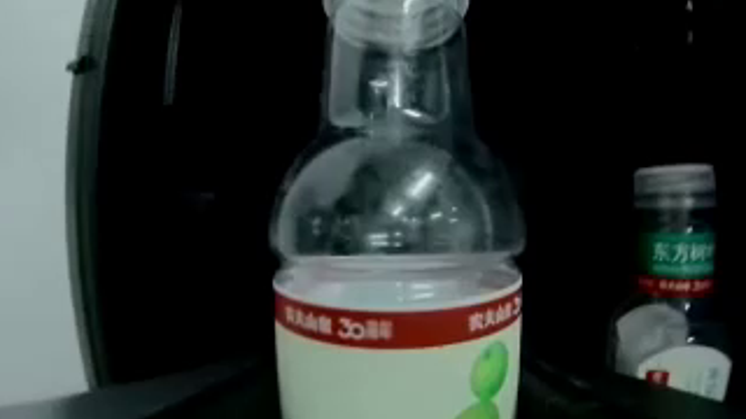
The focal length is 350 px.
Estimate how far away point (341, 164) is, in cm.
7.1
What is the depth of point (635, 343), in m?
0.142
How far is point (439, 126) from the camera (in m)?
0.072
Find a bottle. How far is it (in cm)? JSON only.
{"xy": [397, 231], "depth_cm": 6.1}
